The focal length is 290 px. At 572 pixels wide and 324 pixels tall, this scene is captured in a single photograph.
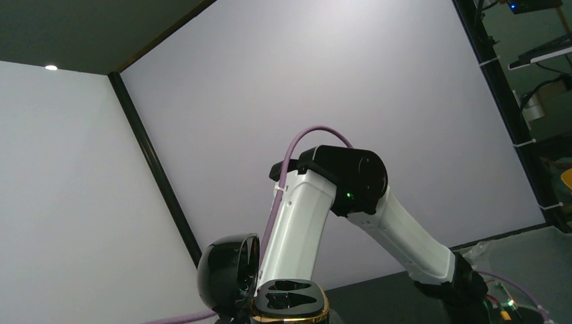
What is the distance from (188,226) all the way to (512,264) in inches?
36.55

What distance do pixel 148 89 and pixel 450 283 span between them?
1.005 meters

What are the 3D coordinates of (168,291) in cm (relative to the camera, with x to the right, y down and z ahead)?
(-36.6, 39.1, 89.4)

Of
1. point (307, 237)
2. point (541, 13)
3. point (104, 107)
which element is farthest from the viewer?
point (104, 107)

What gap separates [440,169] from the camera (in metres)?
0.749

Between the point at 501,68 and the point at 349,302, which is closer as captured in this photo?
the point at 501,68

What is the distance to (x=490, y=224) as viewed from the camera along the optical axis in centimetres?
73.4

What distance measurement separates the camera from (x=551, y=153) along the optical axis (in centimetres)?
65.2

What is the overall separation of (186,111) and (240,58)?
0.254 meters

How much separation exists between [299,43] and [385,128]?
13.00 inches

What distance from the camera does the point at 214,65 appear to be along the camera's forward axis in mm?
897

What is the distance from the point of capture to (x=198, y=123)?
95.3 centimetres

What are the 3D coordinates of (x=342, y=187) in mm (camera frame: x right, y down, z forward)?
(63, 27, 339)

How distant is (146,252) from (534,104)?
107.8cm

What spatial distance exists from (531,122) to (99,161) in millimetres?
1118

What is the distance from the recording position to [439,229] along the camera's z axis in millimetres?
775

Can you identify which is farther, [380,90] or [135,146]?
[135,146]

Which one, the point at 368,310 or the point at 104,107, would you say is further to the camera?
the point at 104,107

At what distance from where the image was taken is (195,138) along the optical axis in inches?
38.04

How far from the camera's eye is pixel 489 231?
73.8cm

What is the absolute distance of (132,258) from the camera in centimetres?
82.9

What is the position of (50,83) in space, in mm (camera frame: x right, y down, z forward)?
(-659, -225, 805)

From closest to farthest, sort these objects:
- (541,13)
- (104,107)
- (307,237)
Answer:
(307,237) < (541,13) < (104,107)
